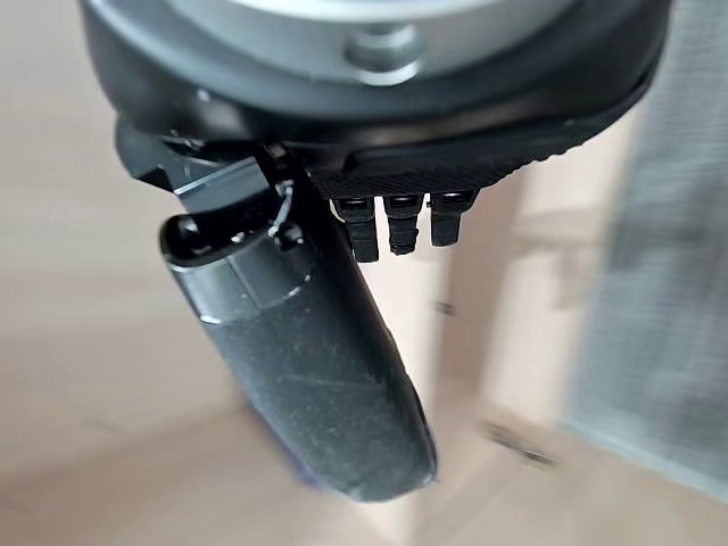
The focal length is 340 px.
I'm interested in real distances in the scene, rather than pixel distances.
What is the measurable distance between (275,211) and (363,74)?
0.02 m

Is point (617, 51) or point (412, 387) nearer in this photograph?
point (617, 51)

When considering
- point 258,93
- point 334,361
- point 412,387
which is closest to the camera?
point 258,93

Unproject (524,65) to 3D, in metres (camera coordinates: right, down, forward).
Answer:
(0.021, -0.028, 0.045)

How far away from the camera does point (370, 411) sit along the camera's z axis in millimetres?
76

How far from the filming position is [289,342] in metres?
0.06

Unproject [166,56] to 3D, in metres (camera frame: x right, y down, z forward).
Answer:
(-0.023, -0.027, 0.041)

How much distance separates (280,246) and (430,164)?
1.16 inches

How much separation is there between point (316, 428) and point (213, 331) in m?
0.03

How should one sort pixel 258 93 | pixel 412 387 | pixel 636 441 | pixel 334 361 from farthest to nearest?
pixel 636 441 > pixel 412 387 > pixel 334 361 > pixel 258 93

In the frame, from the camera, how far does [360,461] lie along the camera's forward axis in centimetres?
8.1

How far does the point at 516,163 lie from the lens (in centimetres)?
6.5

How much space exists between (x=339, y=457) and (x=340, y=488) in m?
0.01

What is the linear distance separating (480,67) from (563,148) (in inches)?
1.07

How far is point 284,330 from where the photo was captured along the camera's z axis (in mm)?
62

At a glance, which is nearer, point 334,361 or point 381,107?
point 381,107

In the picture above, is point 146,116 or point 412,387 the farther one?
point 412,387

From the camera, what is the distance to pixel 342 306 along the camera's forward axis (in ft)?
0.21

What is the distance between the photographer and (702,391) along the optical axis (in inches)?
19.17

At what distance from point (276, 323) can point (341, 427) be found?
3.1cm

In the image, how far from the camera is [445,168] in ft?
0.21

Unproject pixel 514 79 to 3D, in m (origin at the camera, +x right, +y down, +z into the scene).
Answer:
(0.020, -0.027, 0.046)

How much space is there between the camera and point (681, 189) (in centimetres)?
47.8
